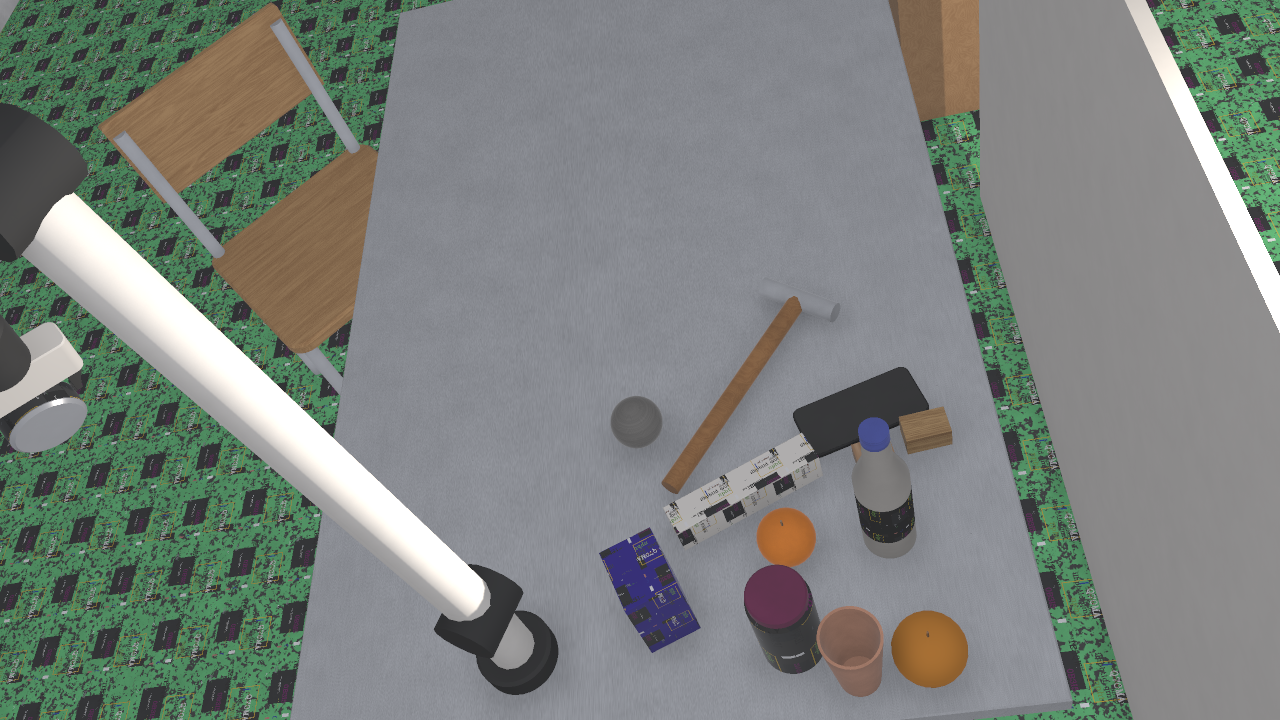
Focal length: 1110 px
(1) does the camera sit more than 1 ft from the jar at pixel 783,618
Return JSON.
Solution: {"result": true}
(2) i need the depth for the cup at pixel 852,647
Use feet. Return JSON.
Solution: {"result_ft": 3.9}
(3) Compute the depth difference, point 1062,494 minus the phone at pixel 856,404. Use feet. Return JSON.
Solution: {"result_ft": 2.5}
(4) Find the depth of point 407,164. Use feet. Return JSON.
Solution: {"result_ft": 6.1}
